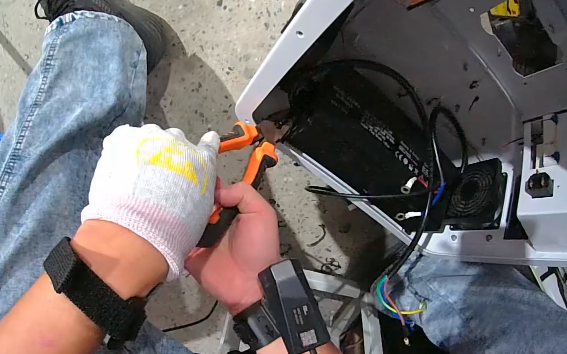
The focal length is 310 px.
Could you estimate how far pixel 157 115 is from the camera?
0.478 metres

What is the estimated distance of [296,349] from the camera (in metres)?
0.194

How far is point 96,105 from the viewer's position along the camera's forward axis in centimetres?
27.0

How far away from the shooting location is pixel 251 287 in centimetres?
23.9

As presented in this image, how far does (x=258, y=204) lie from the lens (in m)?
0.257

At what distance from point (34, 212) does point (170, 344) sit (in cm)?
19.5

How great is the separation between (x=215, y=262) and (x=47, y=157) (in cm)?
18.9

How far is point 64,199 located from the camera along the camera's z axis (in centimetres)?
22.4

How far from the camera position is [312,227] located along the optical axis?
1.885ft

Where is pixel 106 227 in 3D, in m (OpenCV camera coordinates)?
(-0.094, 0.025, 0.144)

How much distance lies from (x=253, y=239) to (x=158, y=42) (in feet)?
1.038

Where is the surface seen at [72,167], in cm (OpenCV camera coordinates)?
(-19.8, -1.5, 24.4)

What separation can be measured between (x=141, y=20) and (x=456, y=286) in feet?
1.859

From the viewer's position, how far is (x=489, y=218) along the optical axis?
35.3 centimetres

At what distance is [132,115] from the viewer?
331 mm

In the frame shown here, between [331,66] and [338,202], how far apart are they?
269 mm

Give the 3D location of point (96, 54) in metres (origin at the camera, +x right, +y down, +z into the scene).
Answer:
(-0.206, -0.148, 0.286)

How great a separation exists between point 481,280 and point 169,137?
39.9 centimetres
